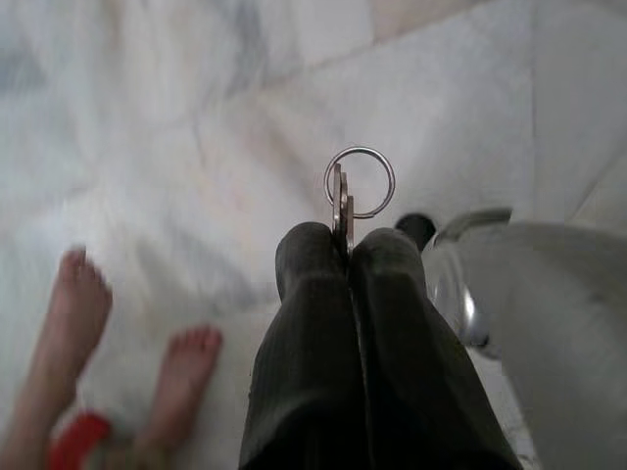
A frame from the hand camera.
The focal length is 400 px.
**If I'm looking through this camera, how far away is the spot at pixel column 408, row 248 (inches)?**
Close to 3.5 in.

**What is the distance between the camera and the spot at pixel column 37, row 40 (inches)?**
The spot at pixel column 37, row 40 sits about 25.0 in away.

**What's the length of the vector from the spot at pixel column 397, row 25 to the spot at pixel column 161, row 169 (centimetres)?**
Just about 42.7 cm.

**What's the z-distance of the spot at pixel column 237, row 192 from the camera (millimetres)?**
Roughly 631 mm from the viewpoint.

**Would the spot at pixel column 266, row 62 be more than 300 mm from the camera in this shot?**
Yes

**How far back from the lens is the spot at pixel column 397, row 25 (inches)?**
It's about 23.2 in away.

